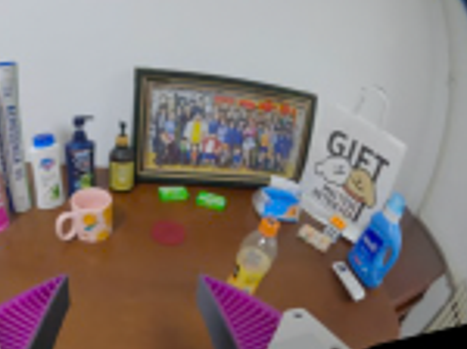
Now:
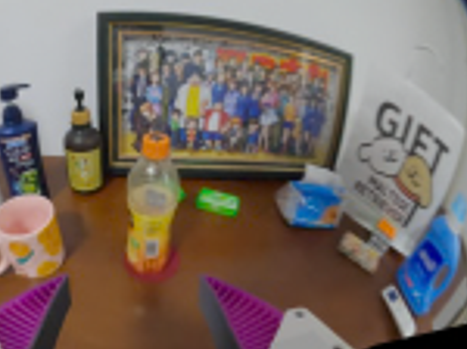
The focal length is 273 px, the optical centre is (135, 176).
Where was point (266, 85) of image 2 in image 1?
[247, 121]
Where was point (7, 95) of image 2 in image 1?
[78, 122]
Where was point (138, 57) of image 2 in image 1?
[160, 100]
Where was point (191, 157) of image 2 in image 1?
[194, 170]
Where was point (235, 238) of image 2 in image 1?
[221, 223]
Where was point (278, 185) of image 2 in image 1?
[253, 190]
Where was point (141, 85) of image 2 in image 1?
[162, 120]
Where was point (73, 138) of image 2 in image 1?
[116, 154]
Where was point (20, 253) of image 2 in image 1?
[89, 222]
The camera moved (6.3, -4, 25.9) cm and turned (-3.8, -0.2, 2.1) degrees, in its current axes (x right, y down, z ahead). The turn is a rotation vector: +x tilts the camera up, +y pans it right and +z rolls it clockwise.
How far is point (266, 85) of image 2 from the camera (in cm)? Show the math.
Same point in image 1: (247, 121)
Lens distortion: too large to triangulate
Depth ≈ 52.7 cm
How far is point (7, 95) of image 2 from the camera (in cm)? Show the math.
Same point in image 1: (78, 122)
Lens distortion: too large to triangulate
Depth ≈ 39.4 cm
